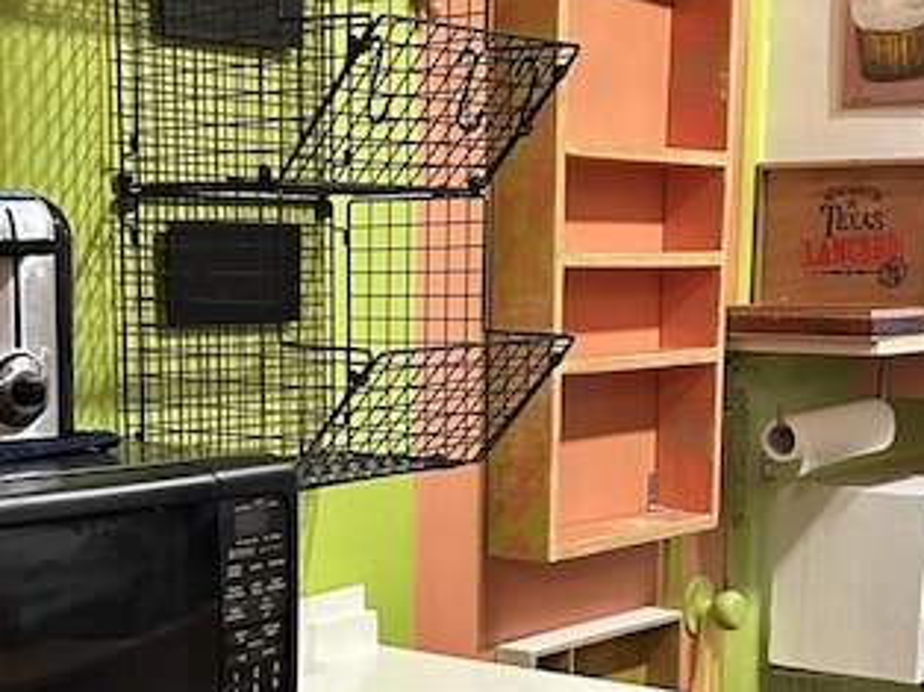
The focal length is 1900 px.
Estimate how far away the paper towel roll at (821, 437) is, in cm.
303.1
